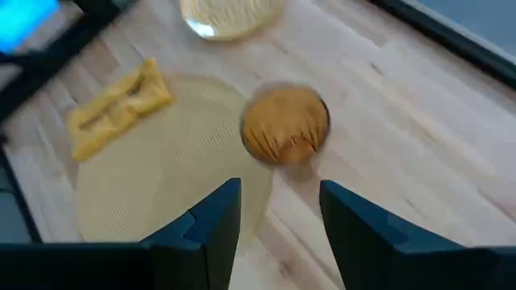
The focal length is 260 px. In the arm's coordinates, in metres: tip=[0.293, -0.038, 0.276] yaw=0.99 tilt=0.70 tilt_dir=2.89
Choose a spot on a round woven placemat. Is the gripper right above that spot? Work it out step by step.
Round woven placemat: at (174, 157)
Going straight down, the gripper lands at: (317, 215)
Error right in the image ≈ -0.237 m
Error up in the image ≈ 0.098 m
Image right, in the arm's axes = (cos(yaw), sin(yaw)) = (cos(0.99), sin(0.99)) = (0.549, 0.836)
Image up, in the arm's axes = (-sin(yaw), cos(yaw)) = (-0.836, 0.549)
Move = error right × image right + error up × image up = -0.237 × (0.549, 0.836) + 0.098 × (-0.836, 0.549) = (-0.212, -0.144) m
New position = tip + move = (0.293, -0.038) + (-0.212, -0.144) = (0.081, -0.182) m
Distance to move = √((-0.212)² + (-0.144)²) = 0.256 m
Lined up (within 0.02 m)? 0.256 ≥ 0.02, so no
